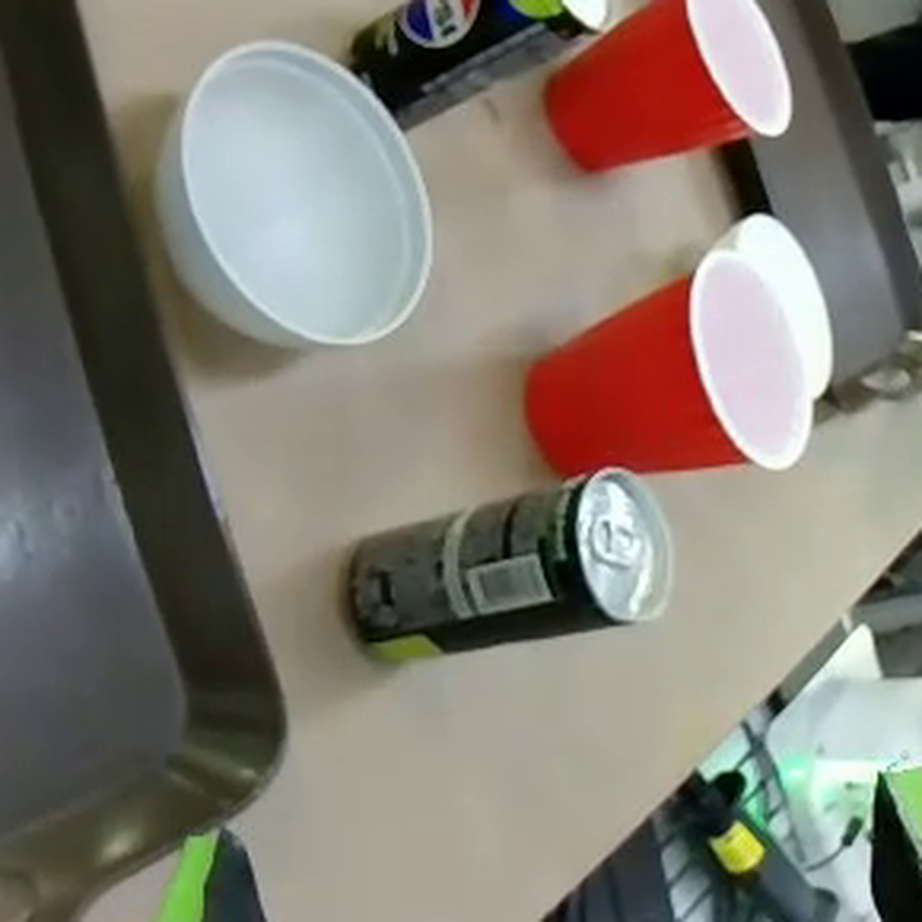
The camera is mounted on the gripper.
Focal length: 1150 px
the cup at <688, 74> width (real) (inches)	3
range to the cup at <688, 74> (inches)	22
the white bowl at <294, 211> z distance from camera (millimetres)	452
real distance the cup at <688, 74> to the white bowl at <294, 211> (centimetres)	22
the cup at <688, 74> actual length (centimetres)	13
